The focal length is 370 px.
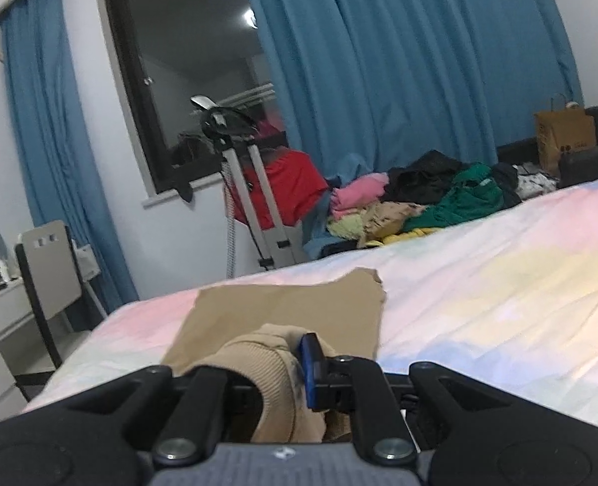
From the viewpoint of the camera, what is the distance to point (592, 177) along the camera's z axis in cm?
89.8

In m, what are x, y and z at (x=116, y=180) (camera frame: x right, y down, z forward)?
(-1.002, -0.354, 1.847)

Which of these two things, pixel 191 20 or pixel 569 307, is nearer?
pixel 569 307

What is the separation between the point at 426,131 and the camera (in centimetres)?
164.3

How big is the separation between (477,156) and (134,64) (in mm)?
1913

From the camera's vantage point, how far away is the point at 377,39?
60.08 inches

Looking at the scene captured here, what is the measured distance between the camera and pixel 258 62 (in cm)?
175.8

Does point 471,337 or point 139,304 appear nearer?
point 471,337

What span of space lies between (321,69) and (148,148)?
103.4 cm

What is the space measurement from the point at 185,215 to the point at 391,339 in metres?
1.634

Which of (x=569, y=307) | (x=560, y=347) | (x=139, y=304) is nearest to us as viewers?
(x=560, y=347)

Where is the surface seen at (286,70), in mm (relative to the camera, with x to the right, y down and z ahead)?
(-52, -782, 1546)

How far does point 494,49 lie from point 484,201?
3.270ft

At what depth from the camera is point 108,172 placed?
6.036 feet

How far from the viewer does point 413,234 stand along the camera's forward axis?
3.932ft

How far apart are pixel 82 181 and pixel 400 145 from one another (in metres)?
1.672

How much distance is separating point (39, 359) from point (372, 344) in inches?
60.95

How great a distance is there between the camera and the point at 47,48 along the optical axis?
155.4 cm

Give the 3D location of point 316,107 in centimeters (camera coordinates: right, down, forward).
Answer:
(7.9, -59.9, 156.8)

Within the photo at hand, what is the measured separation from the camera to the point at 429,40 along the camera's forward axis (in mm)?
1496

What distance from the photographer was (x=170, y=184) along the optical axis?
6.186 ft

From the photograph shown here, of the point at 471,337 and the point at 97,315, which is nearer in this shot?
the point at 471,337

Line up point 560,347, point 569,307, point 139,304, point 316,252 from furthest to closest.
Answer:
point 316,252, point 139,304, point 569,307, point 560,347
